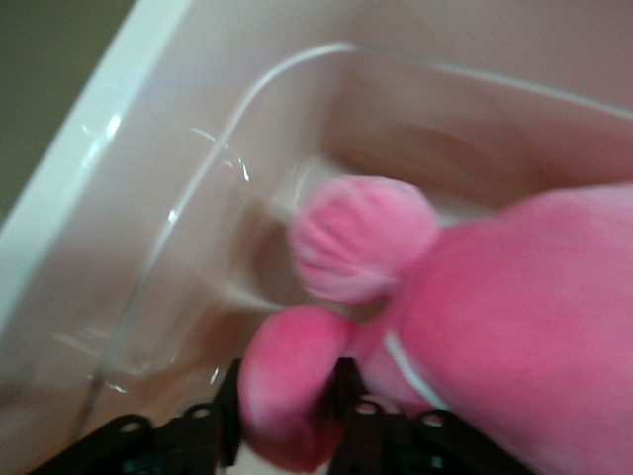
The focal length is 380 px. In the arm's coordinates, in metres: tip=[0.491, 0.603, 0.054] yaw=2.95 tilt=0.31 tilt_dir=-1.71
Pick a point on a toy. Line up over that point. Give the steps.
Toy: pixel (525, 327)
Spot straight below the gripper: (293, 378)
Gap right in the image ≈ 0.073 m
Gap up in the image ≈ 0.022 m
Image right, in the arm's axes = (cos(yaw), sin(yaw)) = (cos(2.95), sin(2.95)) = (-0.982, 0.190)
Image up, in the arm's axes = (-sin(yaw), cos(yaw)) = (-0.190, -0.982)
Move = gap right × image right + gap up × image up = 0.073 × (-0.982, 0.190) + 0.022 × (-0.190, -0.982) = (-0.076, -0.008) m
Goal = tip + move = (0.491, 0.603) + (-0.076, -0.008) = (0.415, 0.595) m
Distance to move = √((-0.076)² + (-0.008)²) = 0.076 m
Lined up before moving (within 0.02 m)? 0.076 ≥ 0.02, so no
